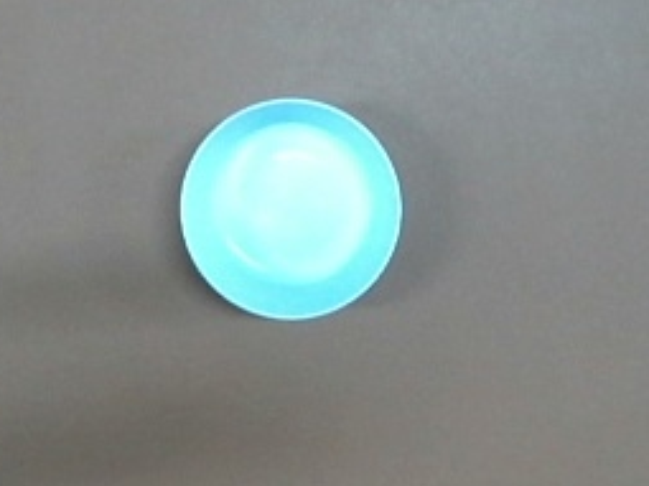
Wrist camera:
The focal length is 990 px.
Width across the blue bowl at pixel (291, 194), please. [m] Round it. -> 0.12
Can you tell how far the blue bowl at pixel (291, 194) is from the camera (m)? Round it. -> 0.57
